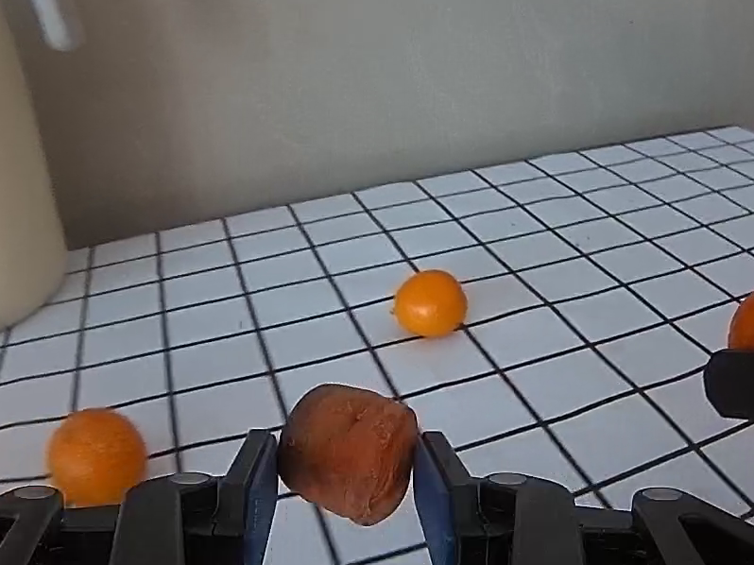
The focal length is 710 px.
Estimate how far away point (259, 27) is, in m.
0.476
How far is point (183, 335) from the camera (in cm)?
35.7
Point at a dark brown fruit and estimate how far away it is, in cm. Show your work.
Pixel: (350, 442)
Opposite edges: (324, 509), (372, 391)
Span in the image = sqrt((372 - 324)^2 + (509 - 391)^2) = 127 px
Actual span ≈ 2.6 cm
Depth = focal length * actual span / span in the image = 710 * 2.6 / 127 = 14.5 cm
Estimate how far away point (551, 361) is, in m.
0.306
